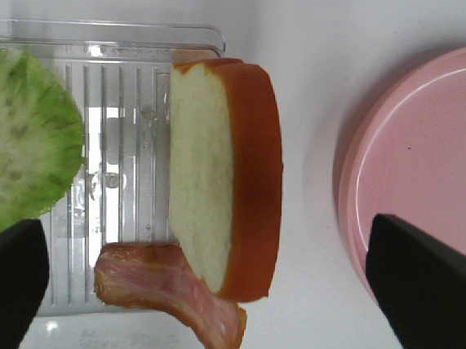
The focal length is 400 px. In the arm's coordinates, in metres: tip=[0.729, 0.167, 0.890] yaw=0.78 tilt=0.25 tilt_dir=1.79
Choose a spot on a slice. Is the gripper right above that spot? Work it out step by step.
Slice: pixel (226, 139)
Where the gripper would land: (178, 170)
Offset right in the picture ~ 0.010 m
Offset up in the picture ~ 0.028 m
Picture right, in the arm's axes = (cos(yaw), sin(yaw)) = (cos(0.78), sin(0.78)) = (0.711, 0.703)
Picture up, in the arm's axes = (-sin(yaw), cos(yaw)) = (-0.703, 0.711)
Move = offset right * picture right + offset up * picture up = 0.010 * (0.711, 0.703) + 0.028 * (-0.703, 0.711) = (-0.013, 0.027) m
Target = tip + move = (0.729, 0.167) + (-0.013, 0.027) = (0.716, 0.194) m
Distance to move = sqrt((-0.013)**2 + 0.027**2) = 0.030 m
Lined up (within 0.02 m)? 0.030 >= 0.02, so no
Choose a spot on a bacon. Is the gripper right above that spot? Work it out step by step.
Bacon: pixel (137, 276)
Where the gripper would land: (178, 170)
Offset right in the picture ~ -0.024 m
Offset up in the picture ~ -0.085 m
Picture right, in the arm's axes = (cos(yaw), sin(yaw)) = (cos(0.78), sin(0.78)) = (0.711, 0.703)
Picture up, in the arm's axes = (-sin(yaw), cos(yaw)) = (-0.703, 0.711)
Move = offset right * picture right + offset up * picture up = -0.024 * (0.711, 0.703) + (-0.085) * (-0.703, 0.711) = (0.043, -0.077) m
Target = tip + move = (0.729, 0.167) + (0.043, -0.077) = (0.772, 0.090) m
Distance to move = sqrt(0.043**2 + (-0.077)**2) = 0.088 m
Lined up (within 0.02 m)? 0.088 >= 0.02, so no
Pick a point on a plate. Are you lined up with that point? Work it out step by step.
Plate: pixel (406, 170)
Where the gripper would land: (178, 170)
Offset right in the picture ~ 0.168 m
Offset up in the picture ~ -0.013 m
Picture right, in the arm's axes = (cos(yaw), sin(yaw)) = (cos(0.78), sin(0.78)) = (0.711, 0.703)
Picture up, in the arm's axes = (-sin(yaw), cos(yaw)) = (-0.703, 0.711)
Move = offset right * picture right + offset up * picture up = 0.168 * (0.711, 0.703) + (-0.013) * (-0.703, 0.711) = (0.129, 0.109) m
Target = tip + move = (0.729, 0.167) + (0.129, 0.109) = (0.858, 0.276) m
Distance to move = sqrt(0.129**2 + 0.109**2) = 0.169 m
Lined up (within 0.02 m)? 0.169 >= 0.02, so no
